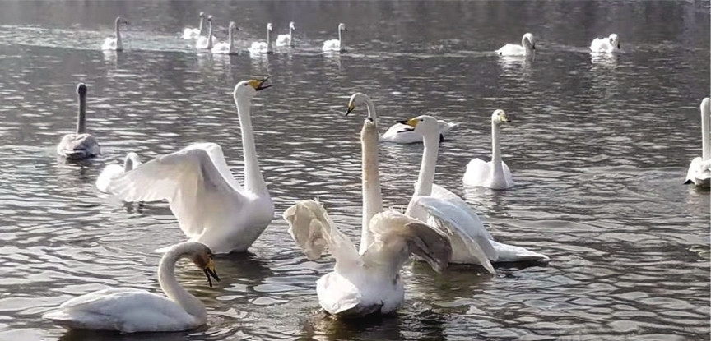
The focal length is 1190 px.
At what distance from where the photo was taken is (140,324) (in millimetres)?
8828

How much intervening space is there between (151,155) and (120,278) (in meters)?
7.00

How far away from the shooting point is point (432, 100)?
24203 millimetres

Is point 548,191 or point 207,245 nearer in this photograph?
point 207,245

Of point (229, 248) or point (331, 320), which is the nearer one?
point (331, 320)

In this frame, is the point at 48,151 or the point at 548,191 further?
the point at 48,151

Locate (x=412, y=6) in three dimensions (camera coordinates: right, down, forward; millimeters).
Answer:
(2991, -8609, 62344)

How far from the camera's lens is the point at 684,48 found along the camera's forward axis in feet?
117

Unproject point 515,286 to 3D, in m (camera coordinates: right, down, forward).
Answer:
(1.38, 1.00, 10.27)

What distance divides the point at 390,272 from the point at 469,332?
0.76 meters

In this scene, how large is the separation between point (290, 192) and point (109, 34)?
30068 mm

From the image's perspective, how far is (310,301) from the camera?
32.0 ft

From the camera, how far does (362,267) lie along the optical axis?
920cm

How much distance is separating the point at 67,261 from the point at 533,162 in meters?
7.99

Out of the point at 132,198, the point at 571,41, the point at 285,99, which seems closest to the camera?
the point at 132,198

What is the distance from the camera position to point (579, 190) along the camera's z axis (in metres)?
14.7

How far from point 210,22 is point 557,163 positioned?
22.5 metres

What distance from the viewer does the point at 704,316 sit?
9.35 metres

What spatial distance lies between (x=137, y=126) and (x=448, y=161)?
19.2ft

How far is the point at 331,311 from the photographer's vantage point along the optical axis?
9109 mm

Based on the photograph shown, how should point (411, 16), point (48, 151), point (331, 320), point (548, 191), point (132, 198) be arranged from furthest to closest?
point (411, 16)
point (48, 151)
point (548, 191)
point (132, 198)
point (331, 320)

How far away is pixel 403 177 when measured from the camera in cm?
1598

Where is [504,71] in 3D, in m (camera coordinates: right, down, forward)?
(3.81, -2.55, 30.56)
